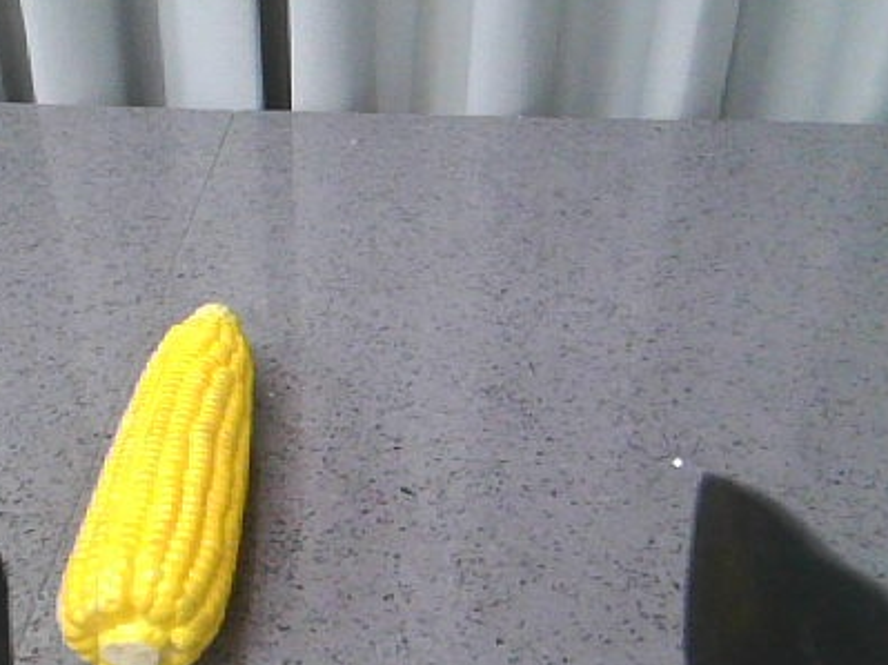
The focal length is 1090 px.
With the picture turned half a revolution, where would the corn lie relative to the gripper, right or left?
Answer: right
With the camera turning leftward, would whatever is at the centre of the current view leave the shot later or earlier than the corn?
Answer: earlier
